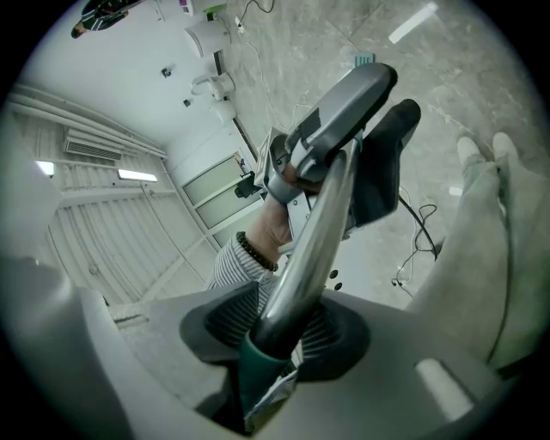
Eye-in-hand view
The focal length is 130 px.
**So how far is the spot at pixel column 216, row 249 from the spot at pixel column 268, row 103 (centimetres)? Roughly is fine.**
426 cm

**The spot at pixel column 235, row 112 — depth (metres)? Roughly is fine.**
Somewhere near 2.91 m.

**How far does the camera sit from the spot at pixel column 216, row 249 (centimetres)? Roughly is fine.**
Estimated at 418 cm.

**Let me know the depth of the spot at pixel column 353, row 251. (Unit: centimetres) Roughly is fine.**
Maybe 133 cm.

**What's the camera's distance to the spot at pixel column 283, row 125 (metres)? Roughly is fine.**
1.44 m.

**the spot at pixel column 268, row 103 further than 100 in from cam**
no

